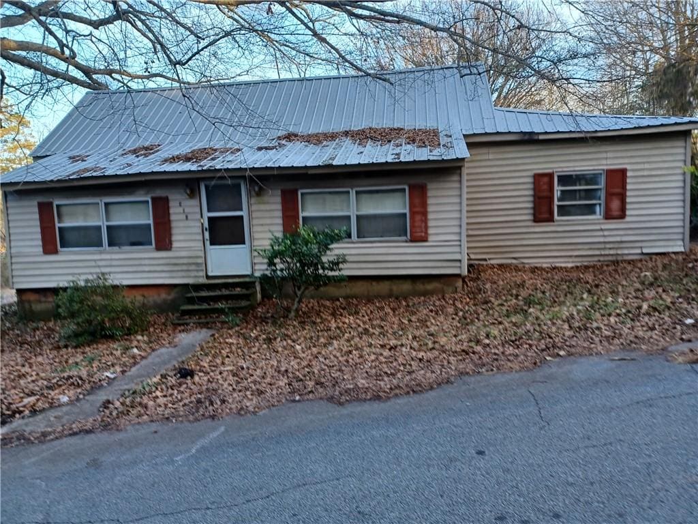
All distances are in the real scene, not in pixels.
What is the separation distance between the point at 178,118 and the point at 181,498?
12776mm

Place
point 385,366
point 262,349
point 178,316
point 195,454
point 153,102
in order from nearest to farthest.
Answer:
point 195,454 → point 385,366 → point 262,349 → point 178,316 → point 153,102

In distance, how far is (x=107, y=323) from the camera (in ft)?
28.1

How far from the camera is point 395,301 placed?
9.90 m

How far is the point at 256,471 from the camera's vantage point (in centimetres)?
372

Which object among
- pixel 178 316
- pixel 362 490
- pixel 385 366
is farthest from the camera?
pixel 178 316

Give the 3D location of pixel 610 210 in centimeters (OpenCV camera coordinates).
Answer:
(590, -116, 1101)

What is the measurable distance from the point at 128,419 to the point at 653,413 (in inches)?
194

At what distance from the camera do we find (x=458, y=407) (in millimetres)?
4648

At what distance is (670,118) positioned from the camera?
10.6 meters

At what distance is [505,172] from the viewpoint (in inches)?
446

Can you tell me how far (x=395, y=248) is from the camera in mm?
10094

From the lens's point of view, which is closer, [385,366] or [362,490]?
[362,490]

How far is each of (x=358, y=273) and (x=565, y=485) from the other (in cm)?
721

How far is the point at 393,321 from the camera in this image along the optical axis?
8375mm

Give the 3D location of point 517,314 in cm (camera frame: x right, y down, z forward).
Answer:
(272, 85, 787)

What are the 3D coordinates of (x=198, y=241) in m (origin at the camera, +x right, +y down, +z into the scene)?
(-3.23, -0.43, 10.45)

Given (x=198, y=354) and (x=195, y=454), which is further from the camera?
(x=198, y=354)

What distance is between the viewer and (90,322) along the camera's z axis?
8547mm

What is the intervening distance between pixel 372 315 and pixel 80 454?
546 cm

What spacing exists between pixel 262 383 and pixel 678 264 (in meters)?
8.90

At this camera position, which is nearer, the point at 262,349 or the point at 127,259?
the point at 262,349

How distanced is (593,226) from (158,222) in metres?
9.70
